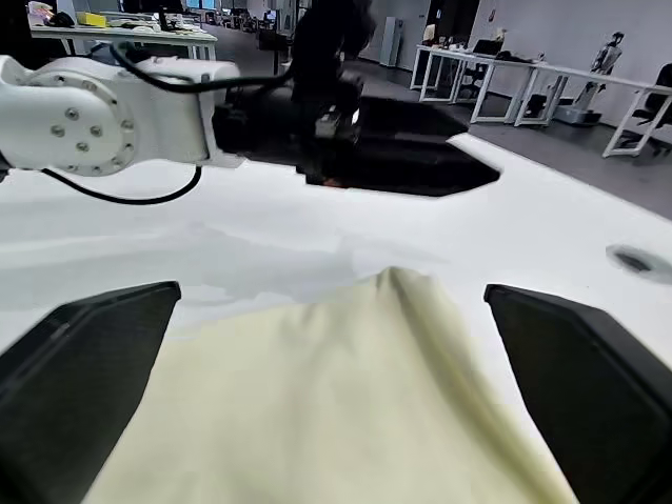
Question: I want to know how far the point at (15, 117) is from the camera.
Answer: 0.161 metres

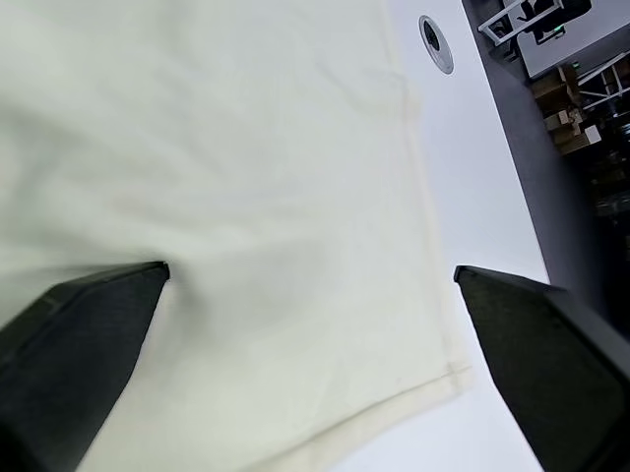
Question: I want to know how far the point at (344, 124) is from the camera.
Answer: 0.180 metres

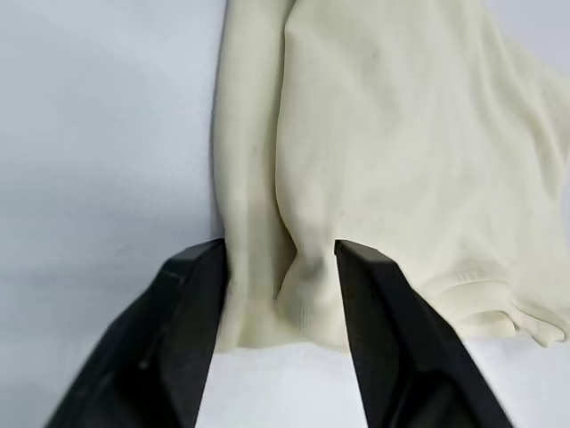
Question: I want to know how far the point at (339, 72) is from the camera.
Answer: 0.107 metres

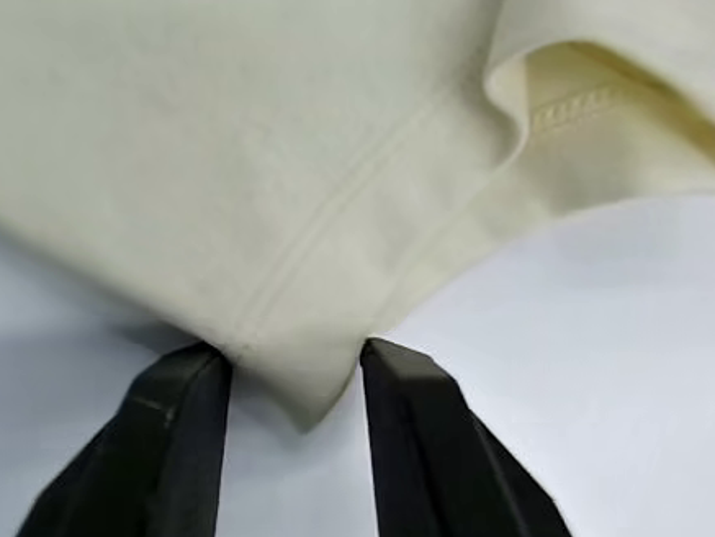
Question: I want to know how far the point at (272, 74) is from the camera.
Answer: 0.092 metres

